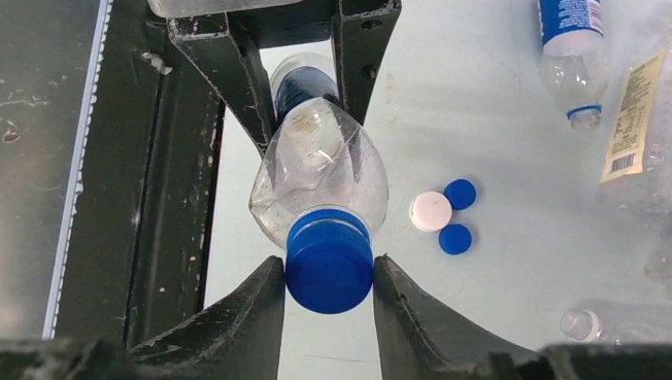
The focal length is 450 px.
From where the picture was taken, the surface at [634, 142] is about 0.434 m away.
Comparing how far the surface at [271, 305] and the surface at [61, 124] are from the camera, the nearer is the surface at [271, 305].
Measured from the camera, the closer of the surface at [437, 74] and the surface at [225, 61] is the surface at [225, 61].
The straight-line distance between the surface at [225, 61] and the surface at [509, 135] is 0.378 m.
